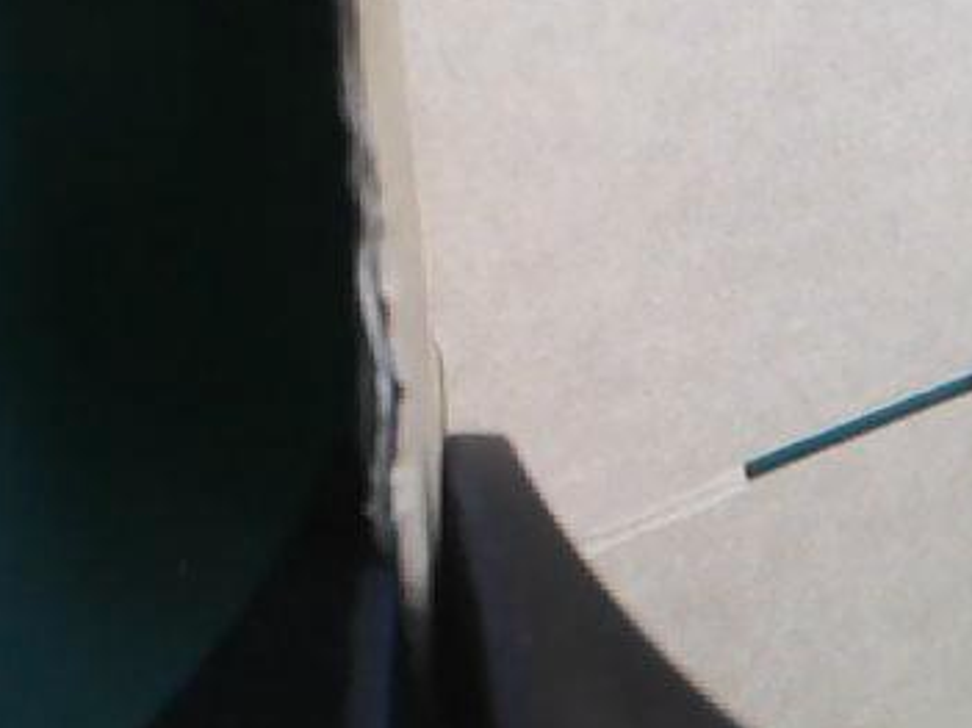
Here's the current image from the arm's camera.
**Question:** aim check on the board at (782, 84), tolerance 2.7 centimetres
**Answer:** Nope.

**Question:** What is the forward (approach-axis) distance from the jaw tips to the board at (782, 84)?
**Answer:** About 11.0 centimetres.

